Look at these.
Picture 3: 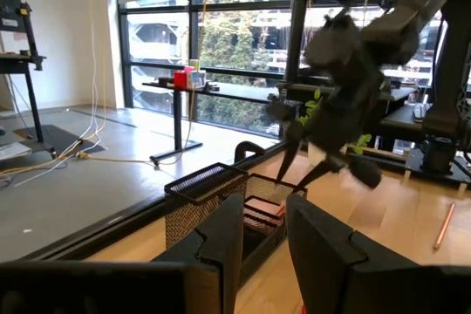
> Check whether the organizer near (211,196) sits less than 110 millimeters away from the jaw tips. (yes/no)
no
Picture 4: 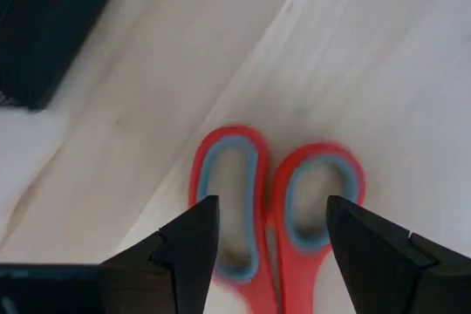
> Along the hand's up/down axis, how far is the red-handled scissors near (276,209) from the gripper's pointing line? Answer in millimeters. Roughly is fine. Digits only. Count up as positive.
-7
